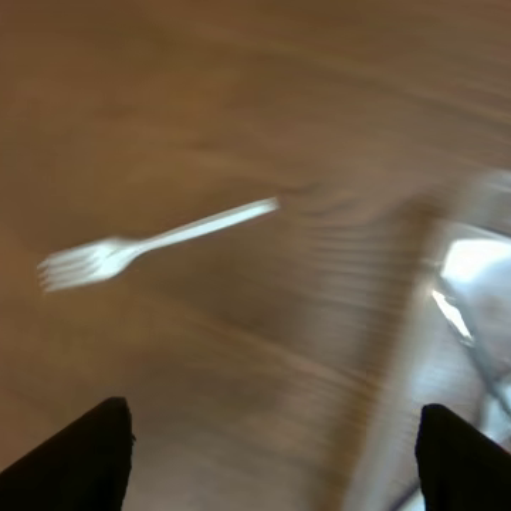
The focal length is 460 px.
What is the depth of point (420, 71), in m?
0.345
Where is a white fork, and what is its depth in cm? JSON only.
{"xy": [84, 264], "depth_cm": 35.1}
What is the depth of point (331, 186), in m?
0.344
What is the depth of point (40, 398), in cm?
34.7
